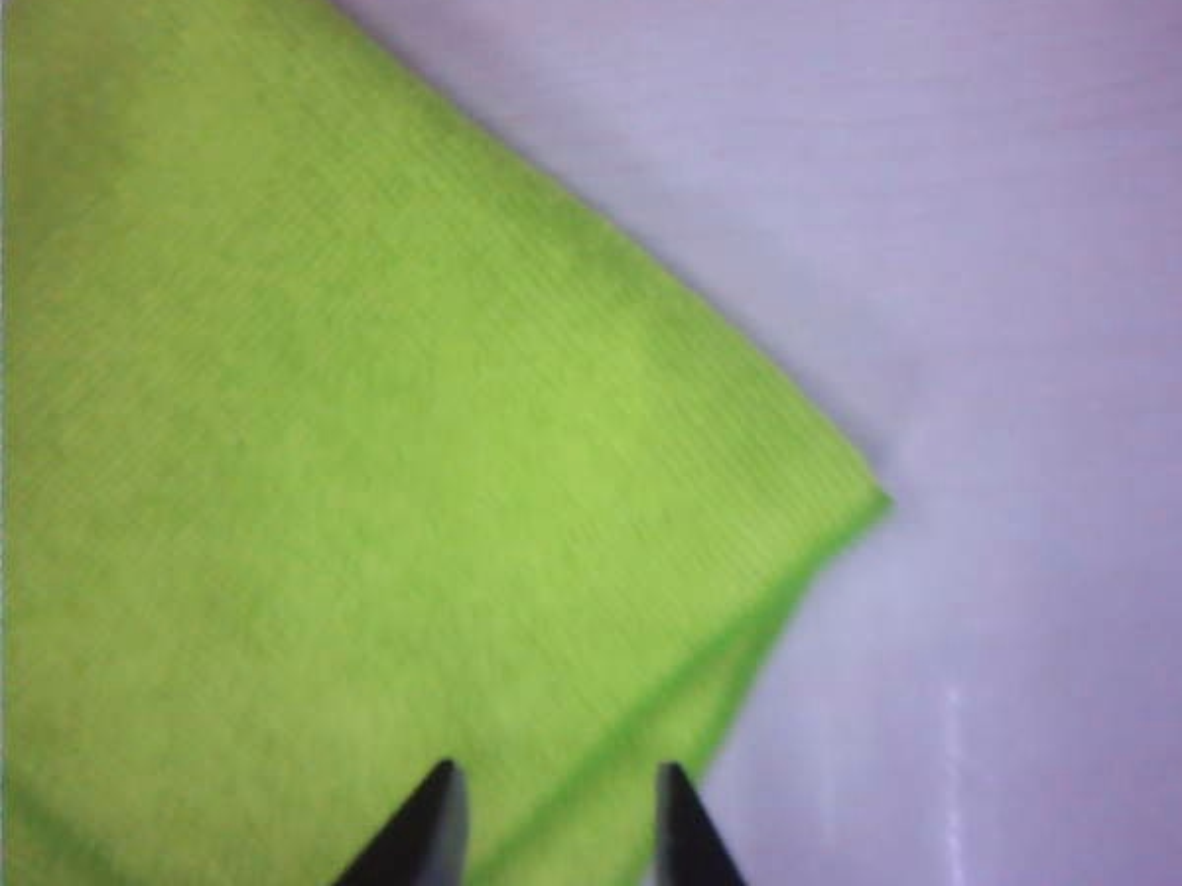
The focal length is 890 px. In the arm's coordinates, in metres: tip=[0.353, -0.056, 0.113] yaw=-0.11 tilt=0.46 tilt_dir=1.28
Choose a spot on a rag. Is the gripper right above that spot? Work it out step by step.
Rag: at (357, 453)
Where the gripper would land: (562, 608)
Offset right in the image ≈ -0.036 m
Offset up in the image ≈ 0.027 m
Image right, in the arm's axes = (cos(yaw), sin(yaw)) = (cos(-0.11), sin(-0.11)) = (0.994, -0.110)
Image up, in the arm's axes = (-sin(yaw), cos(yaw)) = (0.110, 0.994)
Move = offset right * image right + offset up * image up = -0.036 * (0.994, -0.110) + 0.027 * (0.110, 0.994) = (-0.033, 0.031) m
Target = tip + move = (0.353, -0.056) + (-0.033, 0.031) = (0.320, -0.025) m
Length of the move = sqrt((-0.033)^2 + 0.031^2) = 0.045 m
Lined up (within 0.02 m)? 0.045 >= 0.02, so no
